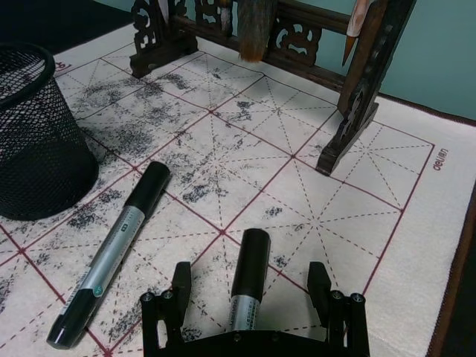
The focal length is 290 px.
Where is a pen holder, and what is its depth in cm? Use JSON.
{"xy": [33, 141], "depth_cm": 18.2}
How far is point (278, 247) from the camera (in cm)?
20.6
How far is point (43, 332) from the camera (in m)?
0.169
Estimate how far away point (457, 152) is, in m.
0.270
